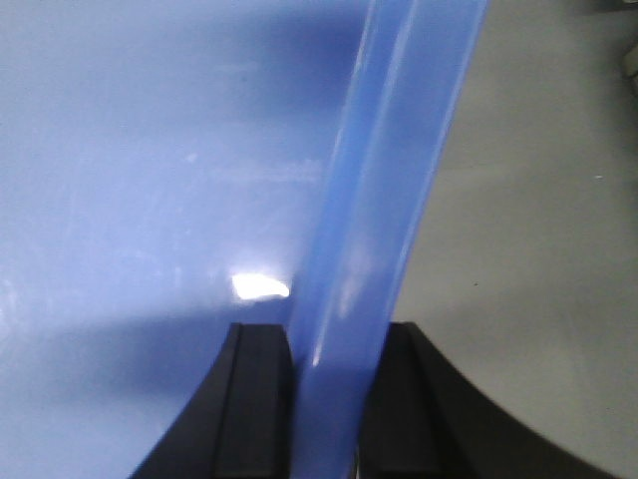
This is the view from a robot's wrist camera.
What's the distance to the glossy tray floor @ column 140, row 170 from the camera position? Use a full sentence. Along the camera's viewing axis, the glossy tray floor @ column 140, row 170 is 0.154 m out.
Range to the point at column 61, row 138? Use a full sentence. As far as I can tell, the point at column 61, row 138 is 0.153 m from the camera.
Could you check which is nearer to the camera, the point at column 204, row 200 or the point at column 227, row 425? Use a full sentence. Between the point at column 204, row 200 and the point at column 227, row 425, the one that comes first in depth is the point at column 227, row 425.
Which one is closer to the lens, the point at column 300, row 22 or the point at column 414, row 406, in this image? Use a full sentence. Of the point at column 300, row 22 and the point at column 414, row 406, the camera is closer to the point at column 414, row 406.
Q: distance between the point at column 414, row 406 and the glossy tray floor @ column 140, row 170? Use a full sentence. The Euclidean distance from the point at column 414, row 406 to the glossy tray floor @ column 140, row 170 measures 0.112 m.
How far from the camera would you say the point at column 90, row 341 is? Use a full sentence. From the viewpoint of this photo, the point at column 90, row 341 is 0.151 m away.
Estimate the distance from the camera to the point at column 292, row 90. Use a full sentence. The camera sees the point at column 292, row 90 at a depth of 0.159 m.
